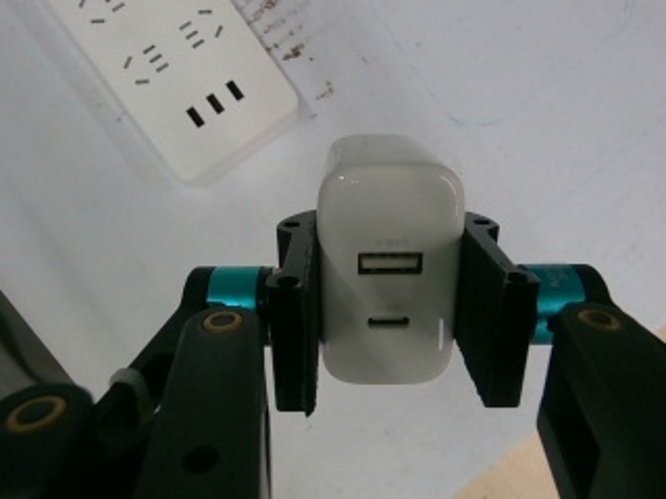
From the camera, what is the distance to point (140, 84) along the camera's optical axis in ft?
0.87

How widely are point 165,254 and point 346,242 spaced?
8.80 inches

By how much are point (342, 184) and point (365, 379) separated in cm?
5.2

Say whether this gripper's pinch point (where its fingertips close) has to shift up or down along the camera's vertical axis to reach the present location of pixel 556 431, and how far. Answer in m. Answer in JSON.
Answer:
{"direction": "down", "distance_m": 0.023}

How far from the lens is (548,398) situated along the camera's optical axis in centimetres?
7.6

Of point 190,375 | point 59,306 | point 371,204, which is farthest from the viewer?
point 59,306

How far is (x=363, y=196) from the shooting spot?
0.10 m

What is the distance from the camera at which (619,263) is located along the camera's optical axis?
1.070 ft

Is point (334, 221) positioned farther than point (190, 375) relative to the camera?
Yes

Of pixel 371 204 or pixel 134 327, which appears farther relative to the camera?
pixel 134 327

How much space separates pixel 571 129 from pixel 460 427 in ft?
0.74

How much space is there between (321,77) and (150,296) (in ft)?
0.60

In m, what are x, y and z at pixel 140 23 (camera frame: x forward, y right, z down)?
(0.263, -0.112, -0.132)

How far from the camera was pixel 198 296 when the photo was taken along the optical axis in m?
0.09

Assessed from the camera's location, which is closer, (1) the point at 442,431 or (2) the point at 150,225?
(2) the point at 150,225

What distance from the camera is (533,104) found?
31.8 cm

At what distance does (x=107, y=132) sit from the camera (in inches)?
11.37

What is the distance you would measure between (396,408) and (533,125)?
0.22 m

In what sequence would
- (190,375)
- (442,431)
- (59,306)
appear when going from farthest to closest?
(442,431) > (59,306) > (190,375)

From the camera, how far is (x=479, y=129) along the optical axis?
1.032ft

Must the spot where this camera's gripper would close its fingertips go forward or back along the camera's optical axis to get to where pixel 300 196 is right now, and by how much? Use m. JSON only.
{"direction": "forward", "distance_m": 0.190}

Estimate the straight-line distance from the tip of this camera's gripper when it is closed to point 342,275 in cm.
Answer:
1.2

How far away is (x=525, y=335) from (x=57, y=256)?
292 mm

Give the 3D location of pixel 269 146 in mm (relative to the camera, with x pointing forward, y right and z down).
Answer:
(300, -42, -68)

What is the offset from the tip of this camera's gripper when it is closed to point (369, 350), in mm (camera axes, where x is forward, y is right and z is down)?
(1, -1, 19)

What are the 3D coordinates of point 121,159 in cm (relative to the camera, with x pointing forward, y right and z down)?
(29.0, -13.5, -5.8)

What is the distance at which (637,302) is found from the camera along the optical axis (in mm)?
328
